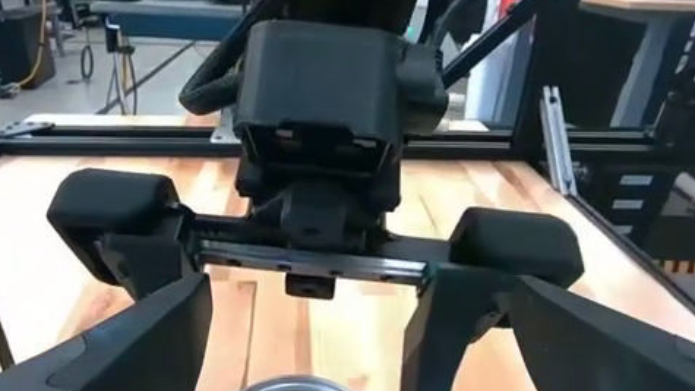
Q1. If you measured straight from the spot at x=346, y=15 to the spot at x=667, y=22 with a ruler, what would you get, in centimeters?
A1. Estimated: 249.9 centimeters.

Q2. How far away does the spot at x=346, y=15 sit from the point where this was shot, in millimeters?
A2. Roughly 182 millimeters from the viewpoint.

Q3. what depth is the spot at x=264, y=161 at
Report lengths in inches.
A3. About 6.3 inches from the camera.

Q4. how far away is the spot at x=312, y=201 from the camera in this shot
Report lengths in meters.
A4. The depth is 0.166 meters.

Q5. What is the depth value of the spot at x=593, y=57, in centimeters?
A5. The camera is 273.2 centimeters from the spot at x=593, y=57.

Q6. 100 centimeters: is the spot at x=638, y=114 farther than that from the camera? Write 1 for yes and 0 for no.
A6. 1

